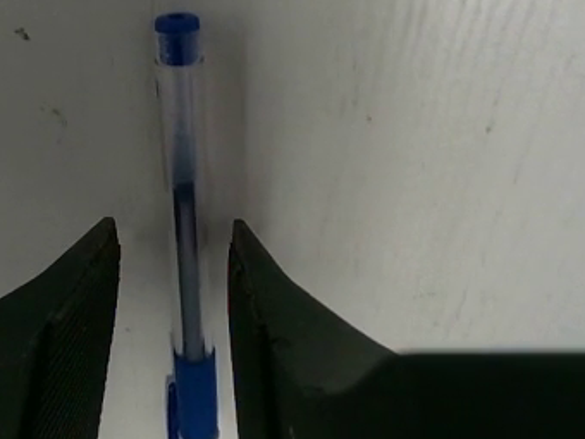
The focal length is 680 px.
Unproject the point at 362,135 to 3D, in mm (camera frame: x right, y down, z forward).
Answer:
(14, -17, 138)

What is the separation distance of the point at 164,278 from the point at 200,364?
0.027m

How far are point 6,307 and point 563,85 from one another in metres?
0.107

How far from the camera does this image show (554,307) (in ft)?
0.543

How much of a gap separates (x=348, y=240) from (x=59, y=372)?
7.9cm

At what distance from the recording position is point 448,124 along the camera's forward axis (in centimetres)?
13.7

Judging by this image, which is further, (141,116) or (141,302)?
(141,302)

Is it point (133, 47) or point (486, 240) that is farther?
point (486, 240)

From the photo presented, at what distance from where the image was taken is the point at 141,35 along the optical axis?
12.4cm

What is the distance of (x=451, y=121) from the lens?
0.137m

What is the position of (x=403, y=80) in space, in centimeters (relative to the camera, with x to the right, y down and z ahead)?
(2.1, -2.7, 13.1)

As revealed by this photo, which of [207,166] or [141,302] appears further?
[141,302]

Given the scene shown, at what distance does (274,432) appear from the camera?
0.065 m

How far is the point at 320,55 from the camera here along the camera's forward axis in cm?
12.8

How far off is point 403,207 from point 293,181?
0.080ft

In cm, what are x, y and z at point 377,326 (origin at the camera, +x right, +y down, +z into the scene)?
(2.0, 2.5, 16.8)

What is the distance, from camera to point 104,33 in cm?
12.3

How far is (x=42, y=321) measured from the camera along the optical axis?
8.8cm

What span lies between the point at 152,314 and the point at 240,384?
5.9cm

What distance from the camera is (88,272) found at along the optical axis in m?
0.110

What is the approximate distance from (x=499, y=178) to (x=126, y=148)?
7.7 cm
